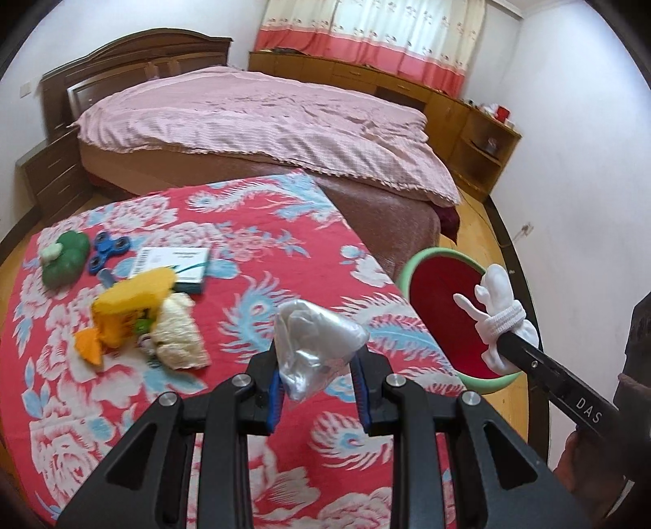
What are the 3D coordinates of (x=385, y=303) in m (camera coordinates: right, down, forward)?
(0.071, 0.038, 0.272)

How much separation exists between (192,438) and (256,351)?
14.9cm

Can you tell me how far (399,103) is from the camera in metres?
2.279

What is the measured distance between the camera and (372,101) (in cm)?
148.9

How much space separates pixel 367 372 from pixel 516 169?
227.0 cm

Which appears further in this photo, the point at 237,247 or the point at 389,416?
the point at 237,247

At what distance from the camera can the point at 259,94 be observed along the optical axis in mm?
1183

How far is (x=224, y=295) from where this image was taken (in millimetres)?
240

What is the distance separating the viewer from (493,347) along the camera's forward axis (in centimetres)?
15.3

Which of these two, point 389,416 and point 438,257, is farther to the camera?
point 438,257

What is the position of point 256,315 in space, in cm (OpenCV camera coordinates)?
(-6.4, 4.4, 23.4)

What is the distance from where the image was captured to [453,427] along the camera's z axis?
0.061 metres

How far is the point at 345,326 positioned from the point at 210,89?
5.883 ft

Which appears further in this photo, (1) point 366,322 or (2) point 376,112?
(2) point 376,112

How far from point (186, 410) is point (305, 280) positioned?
0.215 m

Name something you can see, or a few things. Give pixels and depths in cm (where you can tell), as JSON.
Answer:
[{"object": "flowered counter", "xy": [260, 243], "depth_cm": 29.9}, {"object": "crumpled clear plastic bag", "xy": [315, 342]}]

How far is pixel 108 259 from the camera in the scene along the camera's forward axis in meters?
0.232

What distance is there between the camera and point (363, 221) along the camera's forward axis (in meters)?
0.694
